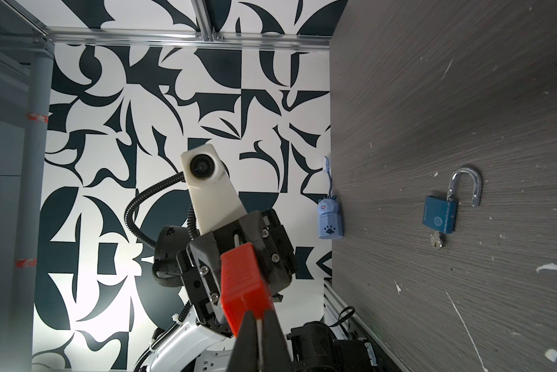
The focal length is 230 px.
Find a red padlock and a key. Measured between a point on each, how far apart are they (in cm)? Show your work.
Red padlock: at (243, 284), depth ≈ 10.1 cm
Key: at (436, 244), depth ≈ 27.8 cm
Gap across the image ≈ 22.4 cm
Depth gap = 27.8 − 10.1 = 17.7 cm
Straight-line distance = √(gap across the image² + depth gap²) = √(22.4² + 17.7²) = 28.5 cm
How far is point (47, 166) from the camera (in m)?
0.75
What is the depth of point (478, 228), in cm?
23.2
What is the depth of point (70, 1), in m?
0.66
